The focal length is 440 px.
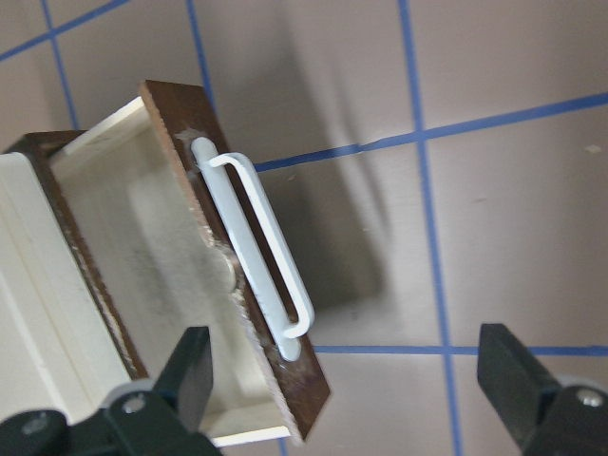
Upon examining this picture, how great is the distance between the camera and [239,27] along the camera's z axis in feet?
1.610

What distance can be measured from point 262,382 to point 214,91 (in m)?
0.330

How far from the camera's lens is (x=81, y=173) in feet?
1.433

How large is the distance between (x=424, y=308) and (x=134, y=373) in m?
0.297

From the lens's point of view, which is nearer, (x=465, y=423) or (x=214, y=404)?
(x=214, y=404)

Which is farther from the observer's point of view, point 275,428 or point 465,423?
point 465,423

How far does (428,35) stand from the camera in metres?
0.417

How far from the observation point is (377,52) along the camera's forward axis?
43.9cm

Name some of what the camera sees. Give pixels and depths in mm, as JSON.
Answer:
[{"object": "drawer", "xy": [162, 285], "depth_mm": 450}]

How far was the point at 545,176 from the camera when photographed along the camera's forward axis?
40.8cm

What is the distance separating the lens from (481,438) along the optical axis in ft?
1.632

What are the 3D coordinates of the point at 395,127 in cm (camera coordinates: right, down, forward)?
(8.5, -10.0, 45.0)

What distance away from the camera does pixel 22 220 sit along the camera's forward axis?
357 millimetres

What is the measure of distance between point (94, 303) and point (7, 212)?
9.9 cm

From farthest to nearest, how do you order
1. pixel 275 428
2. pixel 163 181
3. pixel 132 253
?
pixel 132 253 → pixel 163 181 → pixel 275 428

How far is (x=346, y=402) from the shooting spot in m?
0.557

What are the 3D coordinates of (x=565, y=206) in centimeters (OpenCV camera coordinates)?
(23.3, -1.8, 40.8)
